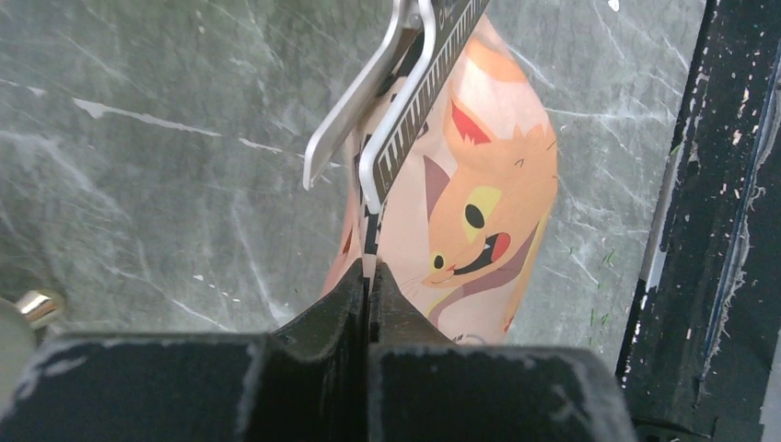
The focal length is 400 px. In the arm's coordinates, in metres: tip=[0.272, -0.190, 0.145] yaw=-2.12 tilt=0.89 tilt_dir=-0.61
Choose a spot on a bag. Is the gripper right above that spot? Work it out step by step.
Bag: at (472, 191)
Spot straight below the gripper: (366, 247)
Error right in the image ≈ 0.042 m
Error up in the image ≈ 0.031 m
Image right, in the arm's axes = (cos(yaw), sin(yaw)) = (cos(-2.12), sin(-2.12)) = (-0.522, -0.853)
Image up, in the arm's axes = (-sin(yaw), cos(yaw)) = (0.853, -0.522)
Move = error right · image right + error up · image up = 0.042 · (-0.522, -0.853) + 0.031 · (0.853, -0.522) = (0.005, -0.052) m
Target = tip + move = (0.272, -0.190) + (0.005, -0.052) = (0.277, -0.242) m
Distance to move = √(0.005² + (-0.052)²) = 0.052 m
Lined up (within 0.02 m)? 0.052 ≥ 0.02, so no
